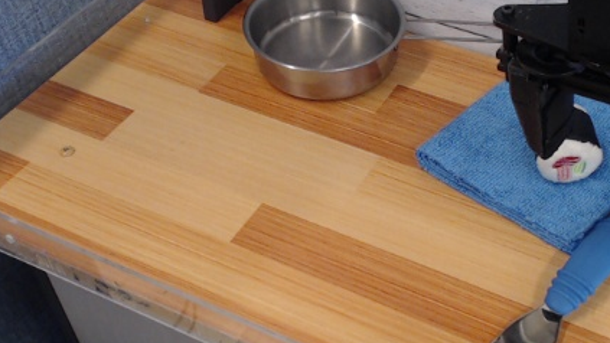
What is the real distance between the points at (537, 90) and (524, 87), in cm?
0.6
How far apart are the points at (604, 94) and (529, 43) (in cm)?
3.6
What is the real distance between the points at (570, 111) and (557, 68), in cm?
4.1
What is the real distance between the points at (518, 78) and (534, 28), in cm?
2.2
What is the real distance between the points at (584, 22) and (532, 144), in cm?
7.5
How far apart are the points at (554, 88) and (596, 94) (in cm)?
2.2
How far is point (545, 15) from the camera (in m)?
0.35
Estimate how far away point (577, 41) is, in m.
0.32
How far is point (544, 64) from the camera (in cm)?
35.3
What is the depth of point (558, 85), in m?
0.35
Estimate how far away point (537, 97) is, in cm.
35.3
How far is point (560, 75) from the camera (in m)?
0.35
